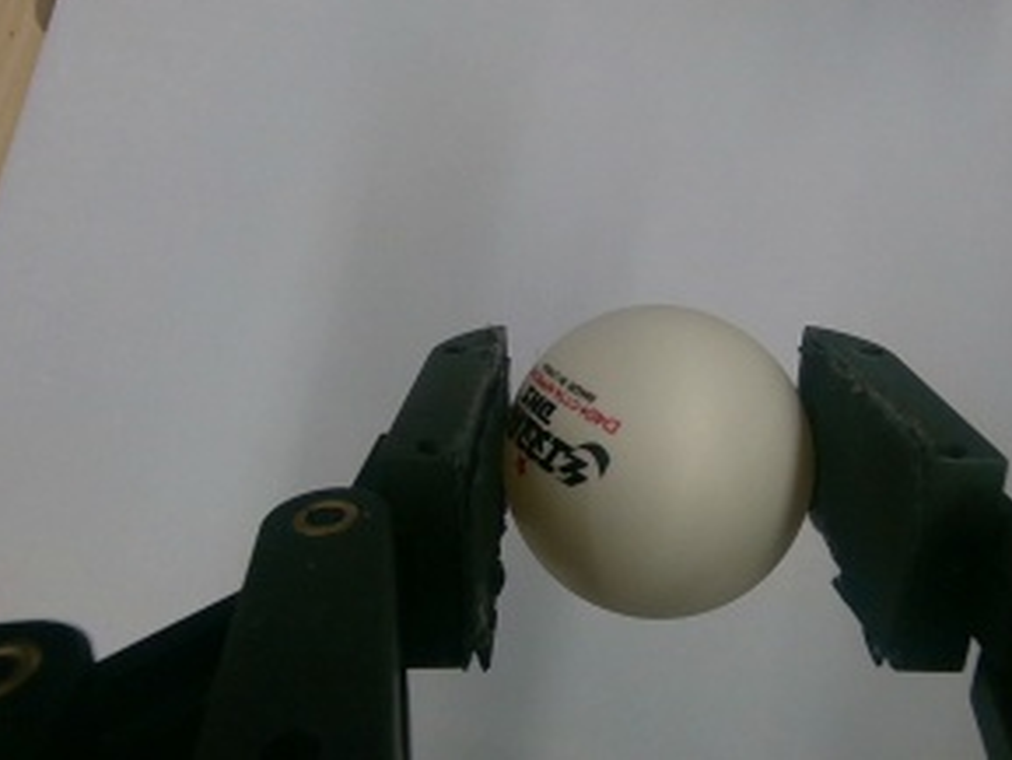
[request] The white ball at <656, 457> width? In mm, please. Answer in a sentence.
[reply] A grasp on the white ball at <656, 457> requires a jaw opening of about 33mm.
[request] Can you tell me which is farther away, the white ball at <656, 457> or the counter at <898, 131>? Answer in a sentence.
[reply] From the camera's viewpoint, the farther of the white ball at <656, 457> and the counter at <898, 131> is the counter.
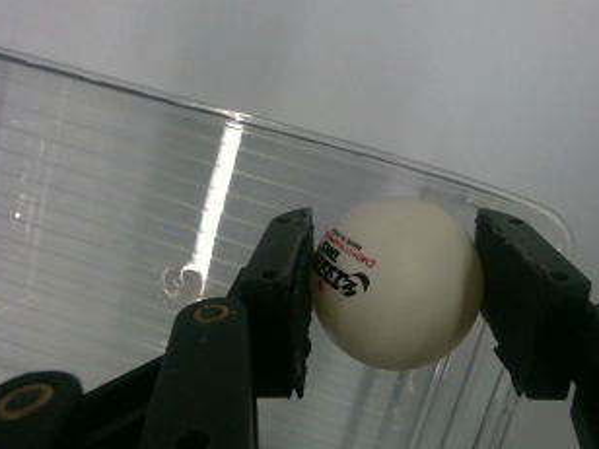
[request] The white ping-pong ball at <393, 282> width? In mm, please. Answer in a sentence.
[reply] A grasp on the white ping-pong ball at <393, 282> requires a jaw opening of about 34mm.
